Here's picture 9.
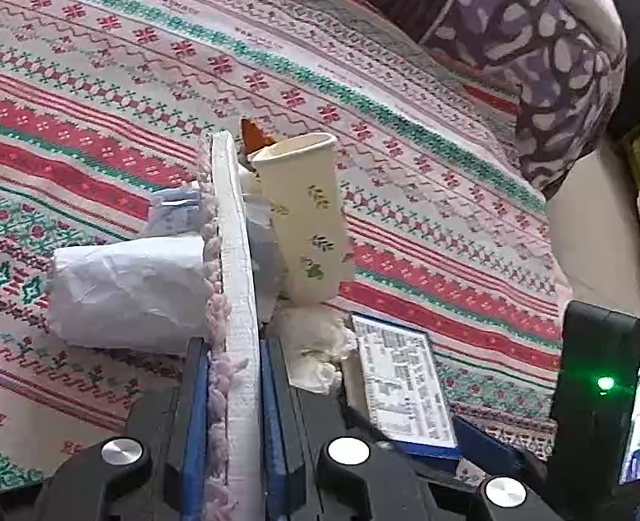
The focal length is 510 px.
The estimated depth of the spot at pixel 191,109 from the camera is twelve inches.
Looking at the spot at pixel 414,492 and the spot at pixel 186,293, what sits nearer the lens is the spot at pixel 414,492.
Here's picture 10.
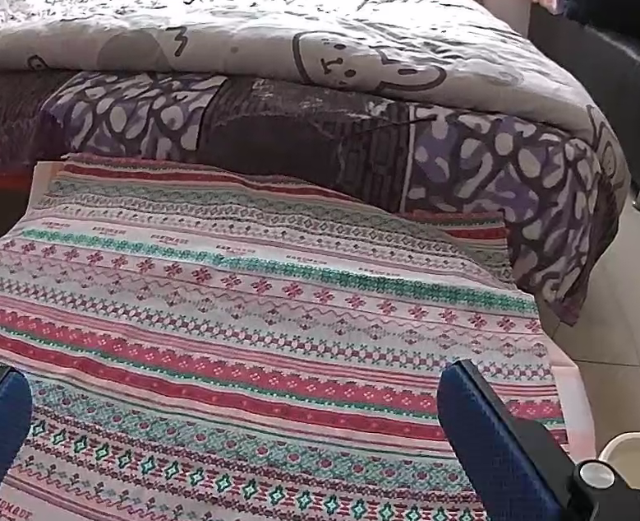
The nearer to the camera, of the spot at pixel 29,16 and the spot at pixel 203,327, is the spot at pixel 203,327.
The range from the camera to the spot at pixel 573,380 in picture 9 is six inches.
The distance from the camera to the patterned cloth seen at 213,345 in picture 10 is sixteen inches.
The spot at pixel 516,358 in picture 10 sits sixteen inches from the camera.
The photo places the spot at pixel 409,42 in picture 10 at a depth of twenty-eight inches.
